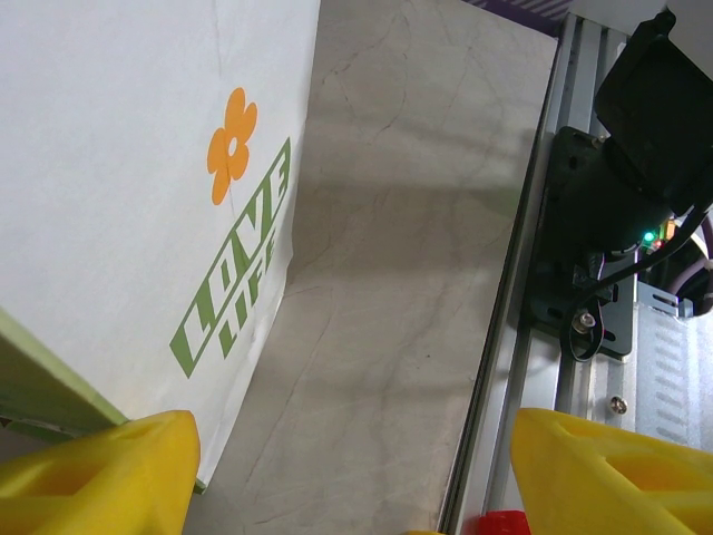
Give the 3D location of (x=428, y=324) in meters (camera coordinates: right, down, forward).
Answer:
(0.047, 0.034, 0.266)

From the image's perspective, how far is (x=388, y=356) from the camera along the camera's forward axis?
0.251 metres

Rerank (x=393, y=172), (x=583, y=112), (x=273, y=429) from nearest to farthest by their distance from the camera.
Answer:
1. (x=273, y=429)
2. (x=393, y=172)
3. (x=583, y=112)

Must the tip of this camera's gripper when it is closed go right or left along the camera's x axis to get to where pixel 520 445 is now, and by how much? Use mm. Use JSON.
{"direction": "right", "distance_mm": 34}

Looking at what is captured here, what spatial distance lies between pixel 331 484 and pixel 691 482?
0.177 metres

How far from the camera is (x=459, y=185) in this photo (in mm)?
329

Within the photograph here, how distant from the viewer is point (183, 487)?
0.087 meters

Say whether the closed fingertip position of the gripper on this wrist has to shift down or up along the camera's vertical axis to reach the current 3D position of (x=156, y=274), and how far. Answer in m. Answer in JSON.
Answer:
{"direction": "up", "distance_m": 0.034}

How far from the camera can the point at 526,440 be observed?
3.41 inches

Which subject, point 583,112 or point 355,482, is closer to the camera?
point 355,482

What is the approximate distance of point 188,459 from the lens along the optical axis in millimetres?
89

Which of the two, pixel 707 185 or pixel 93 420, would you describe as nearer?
pixel 93 420

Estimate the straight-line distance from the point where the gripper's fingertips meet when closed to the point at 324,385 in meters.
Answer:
0.147

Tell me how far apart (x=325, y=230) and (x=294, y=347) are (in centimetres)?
8.3

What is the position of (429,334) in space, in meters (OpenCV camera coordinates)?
(0.048, 0.039, 0.263)

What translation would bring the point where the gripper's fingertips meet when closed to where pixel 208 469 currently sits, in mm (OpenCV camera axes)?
(-65, 56, 104)

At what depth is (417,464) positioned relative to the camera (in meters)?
0.225

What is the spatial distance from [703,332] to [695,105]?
178 millimetres

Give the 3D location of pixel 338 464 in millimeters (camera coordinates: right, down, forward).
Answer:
(-6, 98, 218)

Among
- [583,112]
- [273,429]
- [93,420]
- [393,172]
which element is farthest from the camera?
[583,112]

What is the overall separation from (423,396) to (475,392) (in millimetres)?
31

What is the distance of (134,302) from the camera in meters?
0.075

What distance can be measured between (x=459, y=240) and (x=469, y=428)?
0.126m

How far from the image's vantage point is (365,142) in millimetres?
334

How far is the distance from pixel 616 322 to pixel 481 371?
0.103 metres

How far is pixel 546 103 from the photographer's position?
0.405 metres

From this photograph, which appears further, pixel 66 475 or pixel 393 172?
pixel 393 172
